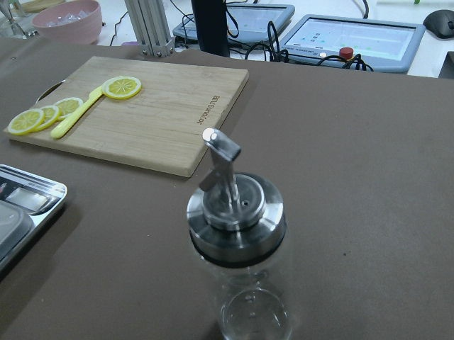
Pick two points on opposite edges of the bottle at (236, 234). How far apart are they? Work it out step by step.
Actual span ≈ 5.0 cm
Edge pixels: (192, 242), (286, 227)
Span in the image = √((286 - 192)² + (242 - 227)²) = 95 px
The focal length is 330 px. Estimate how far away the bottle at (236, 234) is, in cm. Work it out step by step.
Depth = focal length × actual span / span in the image = 330 × 5.0 / 95 = 17.4 cm
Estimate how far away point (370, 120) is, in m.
0.452
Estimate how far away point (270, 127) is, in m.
0.467
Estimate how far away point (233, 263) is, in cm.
16.2
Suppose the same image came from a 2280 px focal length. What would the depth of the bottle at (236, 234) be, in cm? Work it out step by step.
Depth = focal length × actual span / span in the image = 2280 × 5.0 / 95 = 120.0 cm
